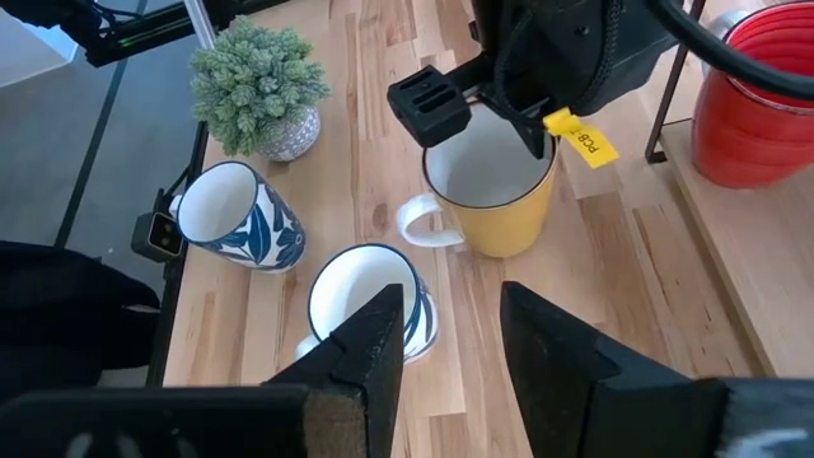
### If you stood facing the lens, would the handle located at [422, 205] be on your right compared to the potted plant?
no

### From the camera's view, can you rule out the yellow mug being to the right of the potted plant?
no

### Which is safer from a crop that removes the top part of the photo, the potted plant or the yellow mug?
the yellow mug

